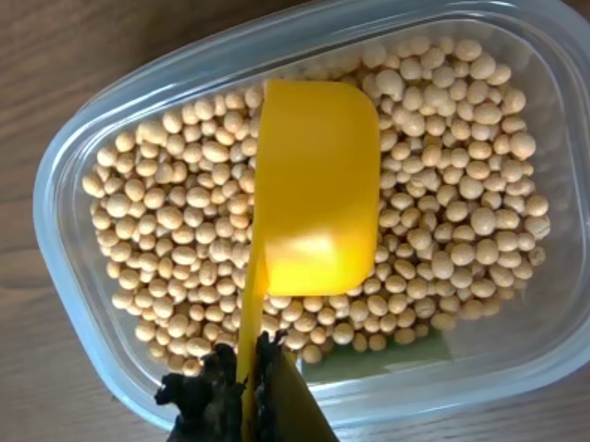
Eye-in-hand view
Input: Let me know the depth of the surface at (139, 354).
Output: About 16.2 cm.
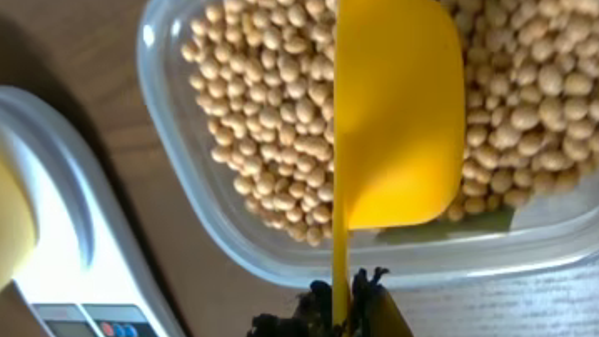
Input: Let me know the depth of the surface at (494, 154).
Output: About 16.1 cm.
